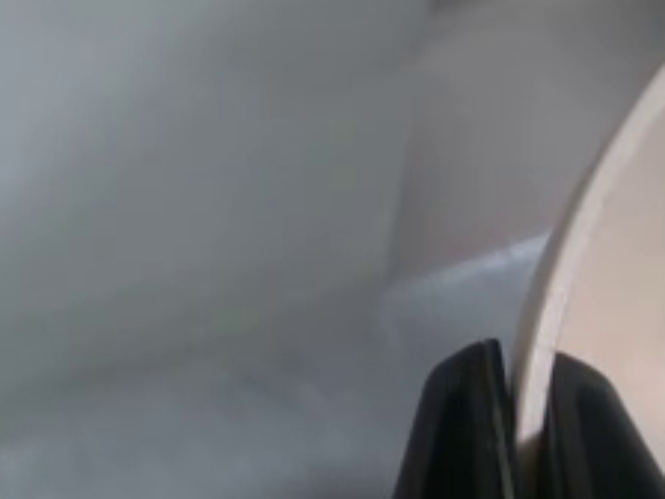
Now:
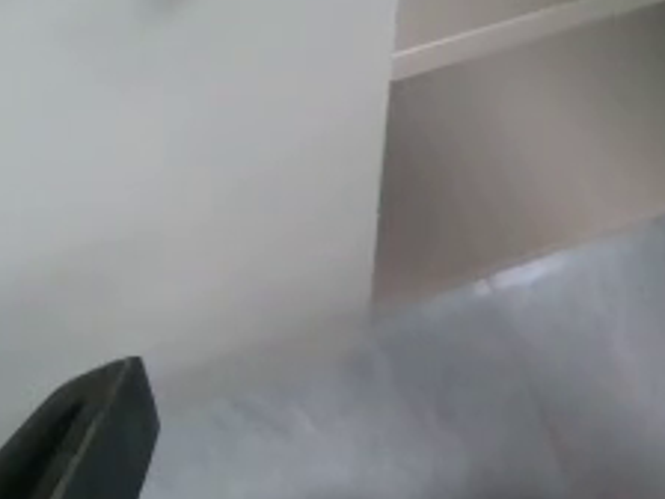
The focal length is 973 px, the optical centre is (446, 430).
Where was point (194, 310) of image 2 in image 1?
[204, 284]
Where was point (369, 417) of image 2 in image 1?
[377, 389]
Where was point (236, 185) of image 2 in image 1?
[254, 159]
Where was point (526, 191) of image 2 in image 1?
[541, 160]
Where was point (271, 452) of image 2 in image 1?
[277, 425]
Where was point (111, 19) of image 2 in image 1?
out of view
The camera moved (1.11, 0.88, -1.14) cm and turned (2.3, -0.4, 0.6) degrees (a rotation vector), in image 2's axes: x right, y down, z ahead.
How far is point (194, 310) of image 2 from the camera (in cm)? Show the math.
In image 1: (204, 284)
Lens distortion: small
Corrected for the turn = (204, 284) rotated by (-2.3, 0.4, -0.6) degrees = (211, 326)
Shift in x = 211 − 194 = 17 px
Pixels from centre = 211 − 446 = -235 px
Depth = (focal length × move right − pixels from centre × move ahead) / shift = (973 × 1.11 − (-235) × (-1.14)) / 17 = (1080.03 − 267.9) / 17 = 812.13 / 17 = 47.8 cm
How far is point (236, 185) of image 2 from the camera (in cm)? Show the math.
In image 1: (254, 159)
Lens distortion: small
Corrected for the turn = (254, 159) rotated by (-2.3, 0.4, -0.6) degrees = (260, 203)
Shift in x = 260 − 236 = 24 px
Pixels from centre = 260 − 446 = -186 px
Depth = (focal length × move right − pixels from centre × move ahead) / shift = (973 × 1.11 − (-186) × (-1.14)) / 24 = (1080.03 − 212.04) / 24 = 867.99 / 24 = 36.2 cm
